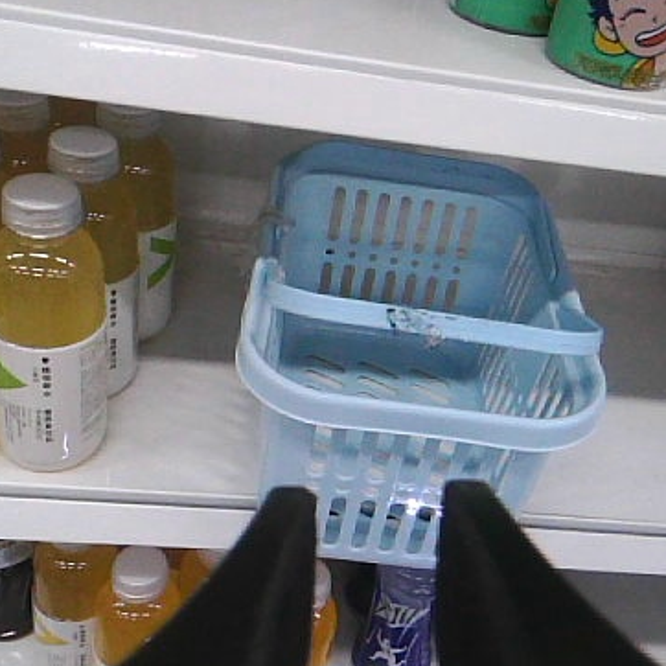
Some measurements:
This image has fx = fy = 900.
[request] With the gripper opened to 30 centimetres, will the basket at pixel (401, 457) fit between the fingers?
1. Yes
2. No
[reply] 1
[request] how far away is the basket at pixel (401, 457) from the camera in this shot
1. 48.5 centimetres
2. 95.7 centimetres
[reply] 1
